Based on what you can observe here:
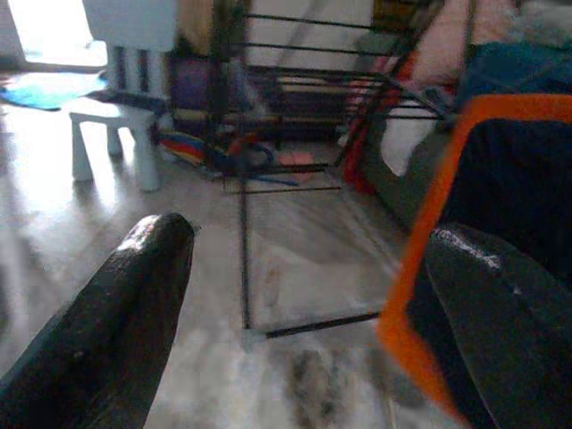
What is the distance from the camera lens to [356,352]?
0.90m

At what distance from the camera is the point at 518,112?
40.1cm

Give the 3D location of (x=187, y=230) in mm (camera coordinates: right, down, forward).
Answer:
(-27, 4, 96)

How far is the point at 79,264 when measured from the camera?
98.8cm

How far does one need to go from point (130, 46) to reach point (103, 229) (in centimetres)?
63.3

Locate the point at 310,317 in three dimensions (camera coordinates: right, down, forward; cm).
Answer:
(5.6, 27.4, 96.2)

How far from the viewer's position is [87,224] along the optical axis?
3.676 ft

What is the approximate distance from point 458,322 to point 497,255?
0.02 metres

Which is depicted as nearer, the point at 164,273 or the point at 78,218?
the point at 164,273

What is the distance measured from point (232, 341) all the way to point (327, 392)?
0.25 metres

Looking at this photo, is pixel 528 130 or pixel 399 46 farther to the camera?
pixel 399 46

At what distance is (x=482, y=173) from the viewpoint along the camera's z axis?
0.41m

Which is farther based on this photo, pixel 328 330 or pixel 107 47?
pixel 107 47

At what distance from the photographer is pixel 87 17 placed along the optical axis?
1.19 m

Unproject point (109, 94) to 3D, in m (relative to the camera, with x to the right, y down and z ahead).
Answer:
(-0.629, -0.418, 1.272)

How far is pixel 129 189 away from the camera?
1.29 metres

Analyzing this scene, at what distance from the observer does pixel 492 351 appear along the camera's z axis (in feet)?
0.24

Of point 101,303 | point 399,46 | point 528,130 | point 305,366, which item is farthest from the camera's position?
point 399,46

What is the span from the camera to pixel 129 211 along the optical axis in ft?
3.94

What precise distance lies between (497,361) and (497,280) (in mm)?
16

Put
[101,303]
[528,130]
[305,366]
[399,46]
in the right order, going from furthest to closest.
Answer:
[399,46]
[305,366]
[528,130]
[101,303]

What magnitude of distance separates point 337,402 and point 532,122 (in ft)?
2.22

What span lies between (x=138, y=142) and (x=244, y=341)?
29.25 inches
